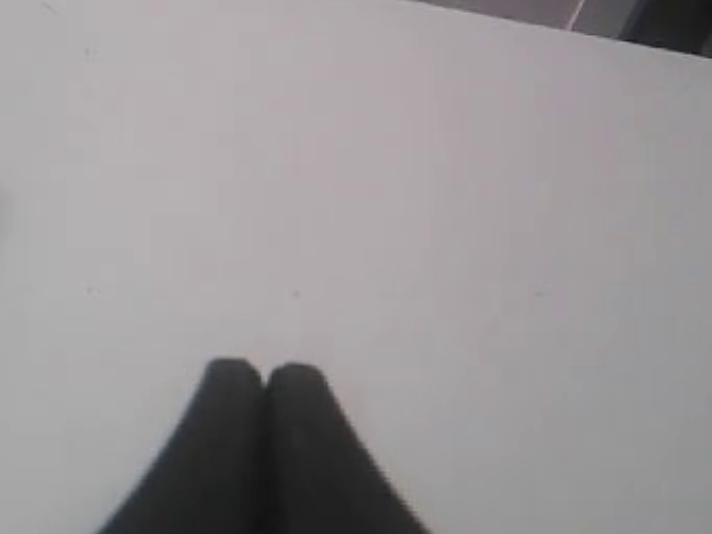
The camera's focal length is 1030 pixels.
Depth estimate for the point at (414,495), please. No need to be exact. It's 16in away.
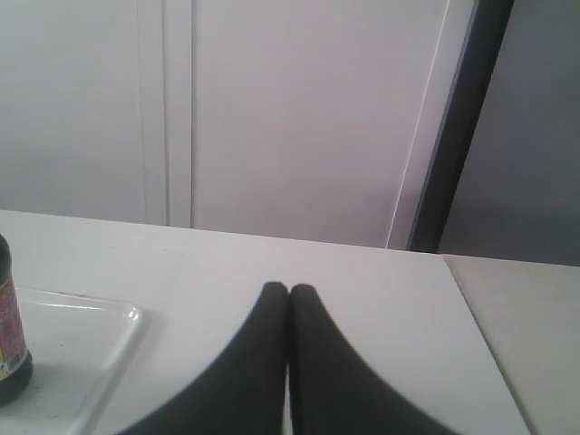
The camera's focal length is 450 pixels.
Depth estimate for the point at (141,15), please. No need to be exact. It's 41in away.
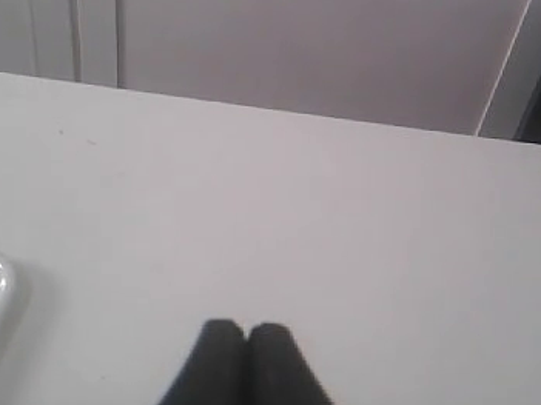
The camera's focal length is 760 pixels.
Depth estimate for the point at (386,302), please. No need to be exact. It's 19in away.
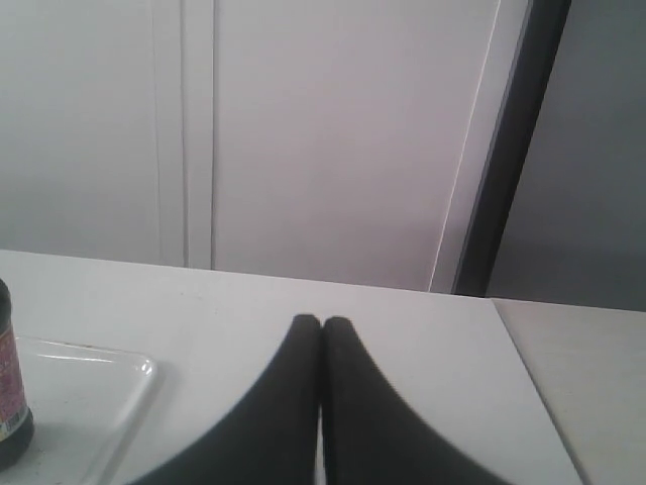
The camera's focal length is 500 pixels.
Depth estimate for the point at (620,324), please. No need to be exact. It's 29in away.
